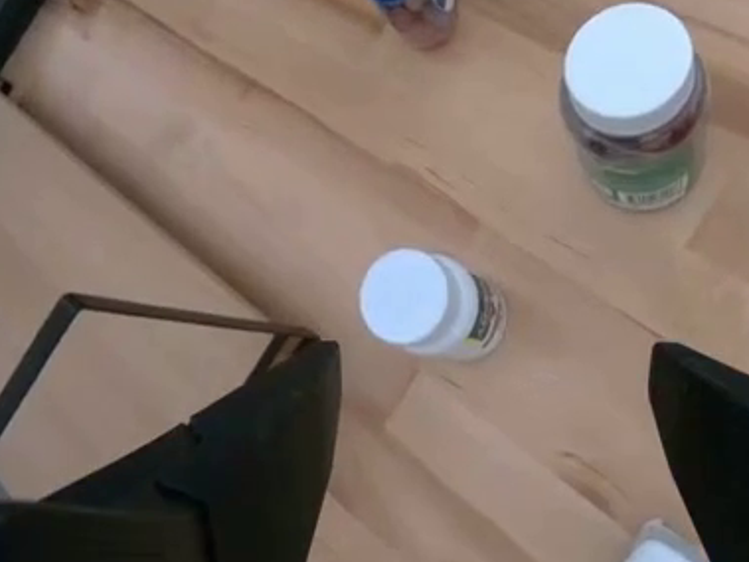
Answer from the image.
Query: Which side of the image, right or left, is farther from the white-capped green-label bottle at [627, 103]?
Result: left
Query: If a detector's box slid from the white-capped green-label bottle at [627, 103] onto the small white bottle at [427, 307] by mistake, did it slide left or right?
Result: left
